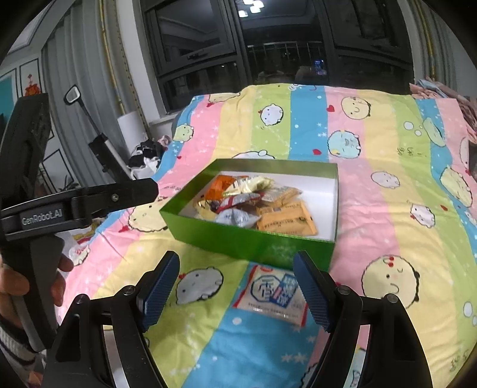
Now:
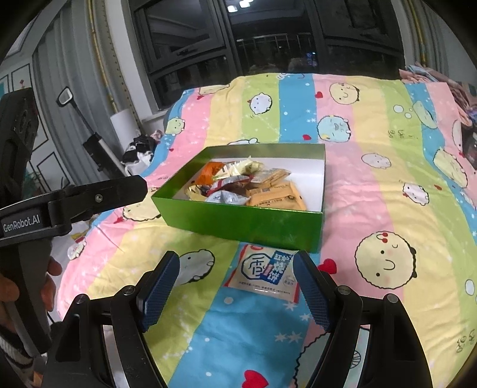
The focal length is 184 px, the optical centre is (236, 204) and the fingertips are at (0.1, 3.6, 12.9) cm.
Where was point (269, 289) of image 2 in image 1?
[277, 312]
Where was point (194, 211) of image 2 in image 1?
[203, 227]
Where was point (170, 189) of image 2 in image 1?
[178, 201]
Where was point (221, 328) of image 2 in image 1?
[229, 347]
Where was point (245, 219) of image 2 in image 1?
[255, 239]
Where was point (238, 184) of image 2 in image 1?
[249, 202]
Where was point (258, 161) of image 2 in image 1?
[269, 178]
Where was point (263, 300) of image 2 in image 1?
[272, 322]
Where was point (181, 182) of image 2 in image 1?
[189, 195]
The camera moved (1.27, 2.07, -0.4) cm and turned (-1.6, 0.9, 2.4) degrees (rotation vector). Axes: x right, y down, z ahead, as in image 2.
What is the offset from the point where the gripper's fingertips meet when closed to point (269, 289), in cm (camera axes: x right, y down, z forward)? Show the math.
Match in image 1: (277, 312)
Lens distortion: too large to triangulate
Estimated depth ≈ 18.8 cm
Right of the camera ≈ 3.6 cm
Down from the camera ≈ 9.5 cm
From the fingertips = (right, down, depth) − fingertips = (3.6, 9.5, 18.8) − (0.1, 3.6, 12.9) = (3.5, 5.9, 5.9) cm
Would the fingertips close on that exact spot? no
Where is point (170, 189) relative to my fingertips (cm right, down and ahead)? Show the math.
Match in image 1: (178, 201)
Lens distortion: small
With the camera's turn undone = (178, 201) rotated by (1.6, -0.9, -2.4) degrees = (175, 198)
Shift in y = 198 − 189 = 9 px, too small to triangulate
Estimated depth ≈ 32.8 cm
Right of the camera ≈ -12.5 cm
Down from the camera ≈ -2.8 cm
From the fingertips = (right, down, depth) − fingertips = (-12.5, -2.8, 32.8) − (0.1, 3.6, 12.9) = (-12.6, -6.4, 19.9) cm
Would the fingertips close on that exact spot? no
